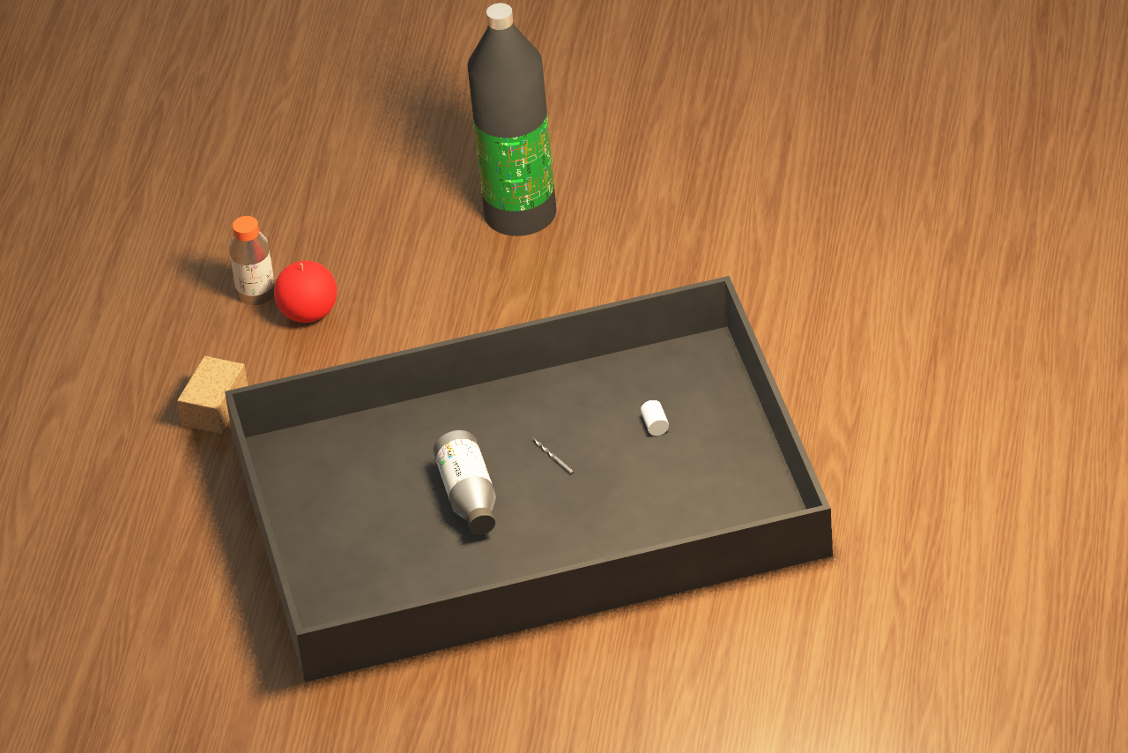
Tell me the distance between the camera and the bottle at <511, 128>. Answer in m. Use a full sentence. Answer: From where the picture was taken, the bottle at <511, 128> is about 5.04 m away.
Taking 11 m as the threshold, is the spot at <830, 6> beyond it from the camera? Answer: nope
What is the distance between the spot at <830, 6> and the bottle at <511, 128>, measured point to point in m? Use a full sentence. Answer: The real-world distance between the spot at <830, 6> and the bottle at <511, 128> is approximately 0.59 m.
